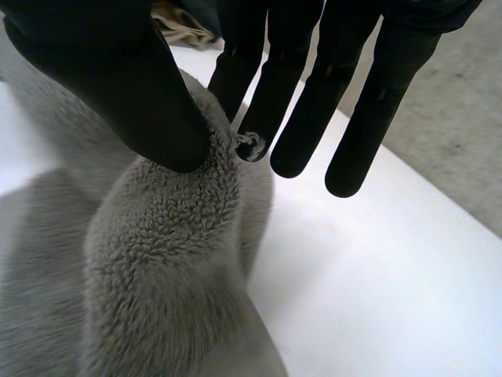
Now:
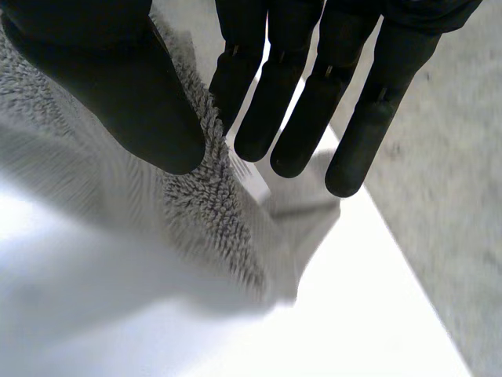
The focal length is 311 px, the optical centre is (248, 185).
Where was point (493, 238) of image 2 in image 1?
out of view
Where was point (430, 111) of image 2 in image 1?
[475, 104]
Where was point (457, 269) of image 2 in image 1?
out of view
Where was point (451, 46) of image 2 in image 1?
[472, 44]
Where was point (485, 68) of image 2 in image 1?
out of view
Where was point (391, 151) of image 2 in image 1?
[450, 149]
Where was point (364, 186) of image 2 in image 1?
[436, 188]
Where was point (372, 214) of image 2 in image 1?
[455, 211]
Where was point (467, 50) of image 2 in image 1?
[490, 43]
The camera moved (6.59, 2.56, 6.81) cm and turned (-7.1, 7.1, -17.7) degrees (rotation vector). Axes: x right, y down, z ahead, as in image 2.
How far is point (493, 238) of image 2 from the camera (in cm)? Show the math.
In image 1: out of view, so can't triangulate
Depth by eye ≈ 43.4 cm
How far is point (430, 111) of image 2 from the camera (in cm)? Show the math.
In image 1: (475, 104)
Lens distortion: small
With the camera's turn undone = (475, 104) rotated by (7.1, -7.1, 17.7) degrees = (444, 135)
Shift in y = 135 - 111 = 24 px
Pixels from centre = 135 - 185 = -50 px
Depth = (focal length × move down - pixels from centre × move ahead) / shift = (311 × 2.56 - (-50) × 6.81) / 24 = (796.16 - (-340.5)) / 24 = 1136.66 / 24 = 47.4 cm
